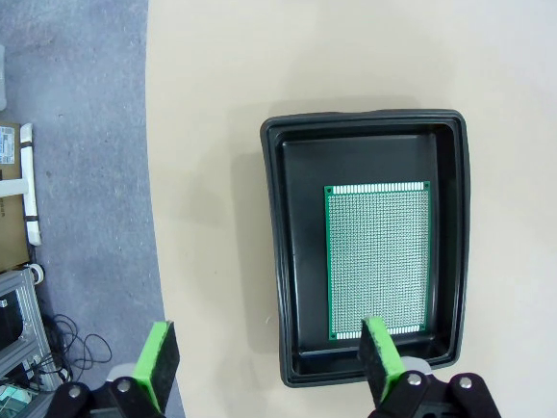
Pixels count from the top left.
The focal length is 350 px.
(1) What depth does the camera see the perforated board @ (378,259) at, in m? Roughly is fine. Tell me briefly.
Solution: The depth of the perforated board @ (378,259) is 0.25 meters.
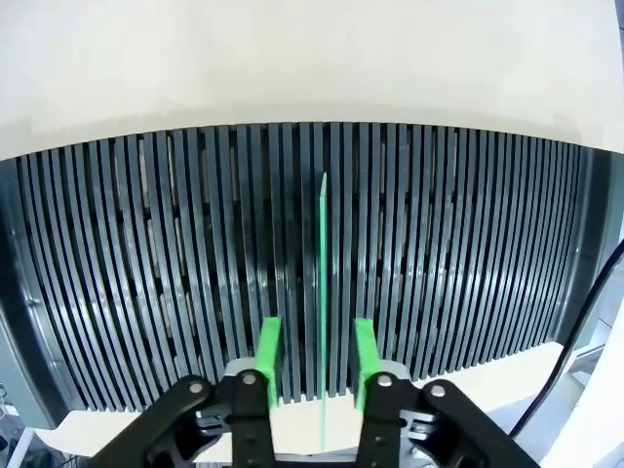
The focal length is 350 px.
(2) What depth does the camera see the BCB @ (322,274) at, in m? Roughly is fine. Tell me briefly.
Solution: The depth of the BCB @ (322,274) is 0.19 meters.
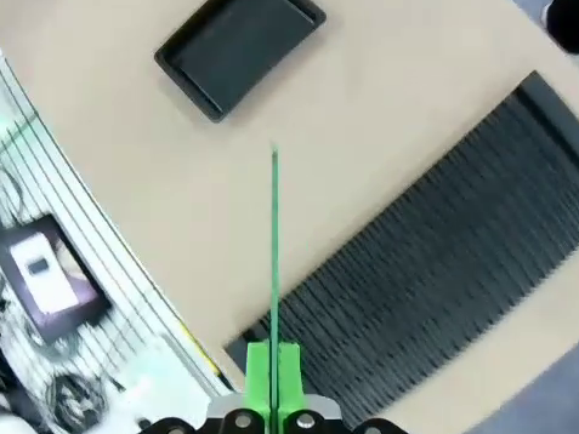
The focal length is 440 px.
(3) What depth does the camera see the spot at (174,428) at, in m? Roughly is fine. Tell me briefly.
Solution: The depth of the spot at (174,428) is 0.09 meters.
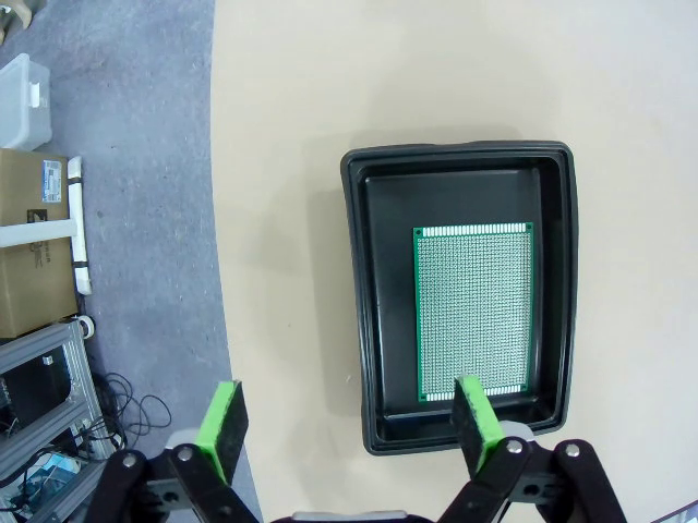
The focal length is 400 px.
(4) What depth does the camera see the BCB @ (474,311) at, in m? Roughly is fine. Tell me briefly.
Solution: The depth of the BCB @ (474,311) is 0.25 meters.
